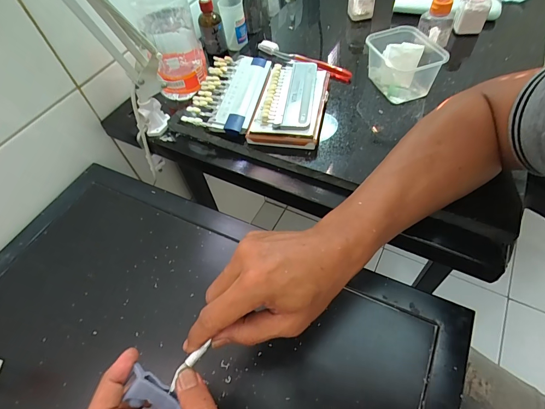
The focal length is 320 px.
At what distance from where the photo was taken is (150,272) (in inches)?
16.35

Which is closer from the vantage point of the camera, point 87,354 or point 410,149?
point 410,149

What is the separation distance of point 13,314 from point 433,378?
0.49 meters

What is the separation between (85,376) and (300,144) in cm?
36.9

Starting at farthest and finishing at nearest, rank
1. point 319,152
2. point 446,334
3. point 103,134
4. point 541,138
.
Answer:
point 103,134
point 319,152
point 446,334
point 541,138

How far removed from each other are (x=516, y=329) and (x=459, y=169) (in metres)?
1.02

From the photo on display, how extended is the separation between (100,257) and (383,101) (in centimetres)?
46.2

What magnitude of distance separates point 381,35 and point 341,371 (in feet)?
1.48

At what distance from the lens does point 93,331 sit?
37.8 cm

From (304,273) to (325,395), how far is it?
15.9 cm

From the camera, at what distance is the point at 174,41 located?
0.51 meters

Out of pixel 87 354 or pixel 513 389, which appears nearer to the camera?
pixel 87 354

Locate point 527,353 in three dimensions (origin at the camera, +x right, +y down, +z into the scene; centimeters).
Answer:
(77.8, 45.4, 96.2)

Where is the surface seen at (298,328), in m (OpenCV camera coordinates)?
(0.022, 0.102, 0.258)

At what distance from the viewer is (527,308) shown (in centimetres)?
103.4

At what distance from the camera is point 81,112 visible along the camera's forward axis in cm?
51.0

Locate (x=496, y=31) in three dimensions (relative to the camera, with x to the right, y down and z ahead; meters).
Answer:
(0.399, -0.309, 0.564)

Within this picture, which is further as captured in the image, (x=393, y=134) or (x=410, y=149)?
(x=393, y=134)

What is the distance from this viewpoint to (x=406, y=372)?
0.33m

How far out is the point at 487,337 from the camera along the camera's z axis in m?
1.00

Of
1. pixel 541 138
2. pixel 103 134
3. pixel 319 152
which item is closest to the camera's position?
pixel 541 138

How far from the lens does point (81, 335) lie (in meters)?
0.38

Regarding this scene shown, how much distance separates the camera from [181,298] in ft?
1.28
